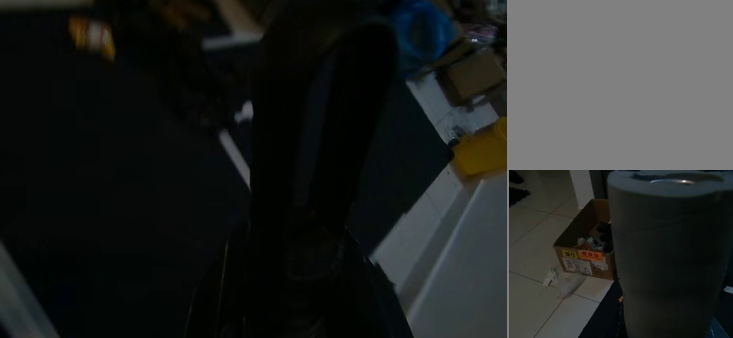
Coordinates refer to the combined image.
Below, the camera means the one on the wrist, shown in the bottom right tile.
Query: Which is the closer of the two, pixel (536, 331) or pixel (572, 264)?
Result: Pixel (536, 331).
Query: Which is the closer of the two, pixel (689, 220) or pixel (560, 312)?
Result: Pixel (689, 220).
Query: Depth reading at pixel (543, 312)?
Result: Around 1032 millimetres.
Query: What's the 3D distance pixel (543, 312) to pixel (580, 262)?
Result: Around 285 millimetres.
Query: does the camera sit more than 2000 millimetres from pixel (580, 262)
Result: No.
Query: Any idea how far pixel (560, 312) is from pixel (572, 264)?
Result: Around 245 millimetres.
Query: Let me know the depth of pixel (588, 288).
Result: Around 1104 millimetres.
